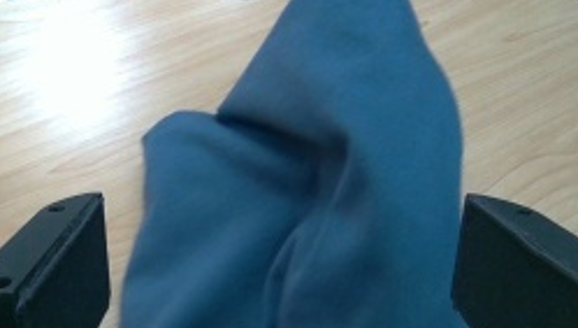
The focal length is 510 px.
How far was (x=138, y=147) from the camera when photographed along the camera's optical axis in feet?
1.03

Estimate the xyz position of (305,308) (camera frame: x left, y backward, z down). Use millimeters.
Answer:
(-5, -164, 47)

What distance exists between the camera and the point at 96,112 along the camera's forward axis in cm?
33.2

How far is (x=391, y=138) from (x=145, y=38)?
0.29m

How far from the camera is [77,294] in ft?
0.26

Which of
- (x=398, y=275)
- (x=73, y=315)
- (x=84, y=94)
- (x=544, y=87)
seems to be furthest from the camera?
(x=544, y=87)

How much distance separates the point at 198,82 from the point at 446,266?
255 mm

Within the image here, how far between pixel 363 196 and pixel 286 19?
0.10 meters

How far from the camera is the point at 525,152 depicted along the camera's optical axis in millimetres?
346

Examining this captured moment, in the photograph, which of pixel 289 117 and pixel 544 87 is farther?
pixel 544 87

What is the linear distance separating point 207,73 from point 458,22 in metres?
0.22

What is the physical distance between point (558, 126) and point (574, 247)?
322mm

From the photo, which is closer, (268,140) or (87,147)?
(268,140)

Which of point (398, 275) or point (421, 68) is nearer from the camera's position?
point (398, 275)

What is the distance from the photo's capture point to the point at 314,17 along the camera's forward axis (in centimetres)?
20.2

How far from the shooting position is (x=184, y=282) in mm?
214

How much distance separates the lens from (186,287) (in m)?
0.21

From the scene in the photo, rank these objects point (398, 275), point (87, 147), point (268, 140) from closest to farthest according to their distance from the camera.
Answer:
point (398, 275) → point (268, 140) → point (87, 147)

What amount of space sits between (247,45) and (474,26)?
195 mm

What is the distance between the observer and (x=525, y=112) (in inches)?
14.72

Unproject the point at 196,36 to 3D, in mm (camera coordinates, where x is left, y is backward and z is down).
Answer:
(76, -406, -102)

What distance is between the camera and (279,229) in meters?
0.22

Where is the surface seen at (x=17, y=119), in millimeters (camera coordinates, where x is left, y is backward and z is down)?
(181, -320, -30)
